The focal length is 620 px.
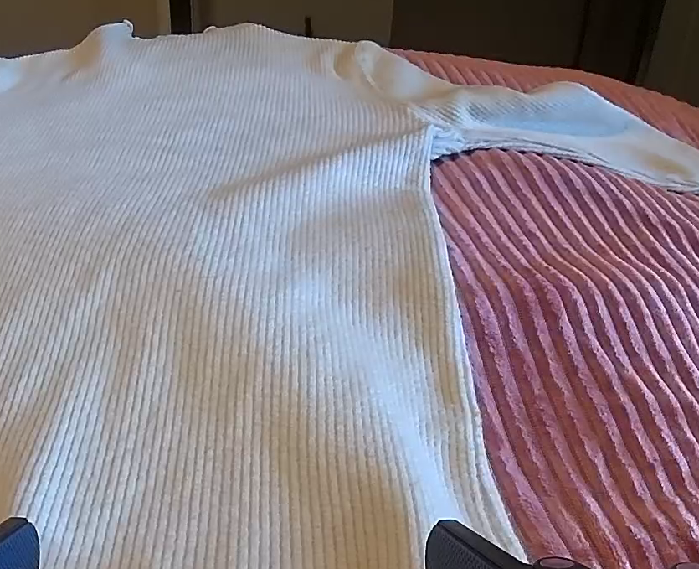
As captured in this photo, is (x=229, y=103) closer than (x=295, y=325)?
No

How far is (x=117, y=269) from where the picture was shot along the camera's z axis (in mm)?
290

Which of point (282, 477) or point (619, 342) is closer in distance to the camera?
point (282, 477)

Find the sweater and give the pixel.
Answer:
(122, 316)

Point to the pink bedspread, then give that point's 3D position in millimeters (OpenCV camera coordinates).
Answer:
(683, 358), at (175, 31, 292)

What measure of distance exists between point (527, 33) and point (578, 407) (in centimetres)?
183.7

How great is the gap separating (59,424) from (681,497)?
26.0 cm

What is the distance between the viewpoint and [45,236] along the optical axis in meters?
0.31

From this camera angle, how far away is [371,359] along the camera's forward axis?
10.35 inches

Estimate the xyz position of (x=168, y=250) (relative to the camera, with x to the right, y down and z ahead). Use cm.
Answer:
(-8.9, -1.8, 30.3)

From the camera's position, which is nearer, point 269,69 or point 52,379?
point 52,379

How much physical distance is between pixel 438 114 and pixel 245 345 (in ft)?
0.92

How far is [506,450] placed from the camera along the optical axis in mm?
242

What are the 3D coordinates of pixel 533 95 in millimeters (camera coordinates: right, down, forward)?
(148, -150, 466)

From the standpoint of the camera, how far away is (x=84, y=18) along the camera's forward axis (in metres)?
1.70

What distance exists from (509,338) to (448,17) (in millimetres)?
1730

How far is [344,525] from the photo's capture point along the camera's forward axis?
7.82 inches

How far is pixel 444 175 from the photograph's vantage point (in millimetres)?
410

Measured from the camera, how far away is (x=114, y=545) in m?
0.18
